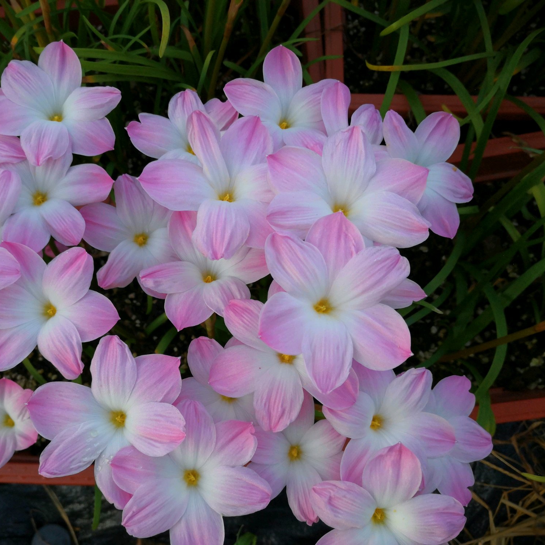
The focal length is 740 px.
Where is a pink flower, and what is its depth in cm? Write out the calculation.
Pixel: (335, 301)
Endpoints: (310, 230), (365, 365)
Span in the image = √((365 − 310)² + (365 − 230)²) = 146 px
True span ≈ 6.0 cm
Distance = focal length × true span / span in the image = 740 × 6.0 / 146 = 30.4 cm
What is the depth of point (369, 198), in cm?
32.4
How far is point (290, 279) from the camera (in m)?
0.302
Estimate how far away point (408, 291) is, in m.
0.322
